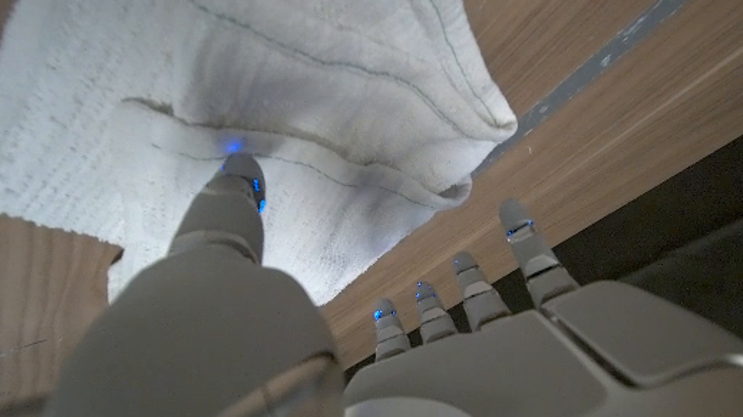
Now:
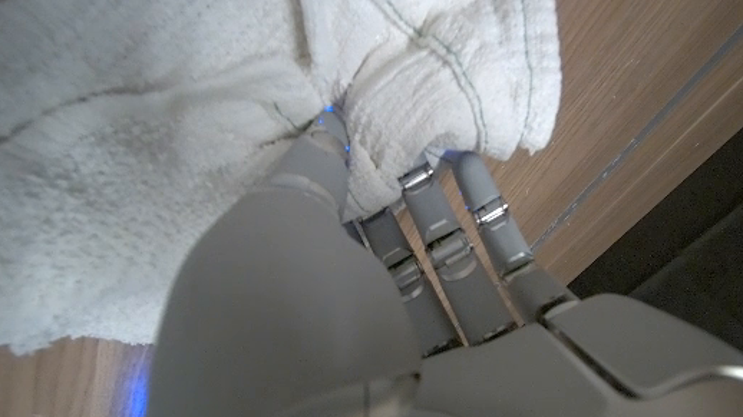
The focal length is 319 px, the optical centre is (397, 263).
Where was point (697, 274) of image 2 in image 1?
[675, 229]
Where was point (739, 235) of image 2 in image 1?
out of view
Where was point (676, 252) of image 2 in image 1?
[658, 197]
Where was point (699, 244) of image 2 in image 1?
[690, 190]
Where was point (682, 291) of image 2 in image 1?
[648, 248]
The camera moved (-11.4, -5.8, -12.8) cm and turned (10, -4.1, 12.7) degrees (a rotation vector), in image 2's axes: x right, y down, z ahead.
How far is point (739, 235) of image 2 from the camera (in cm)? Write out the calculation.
In image 1: out of view, so can't triangulate
Depth by eye: about 43.3 cm
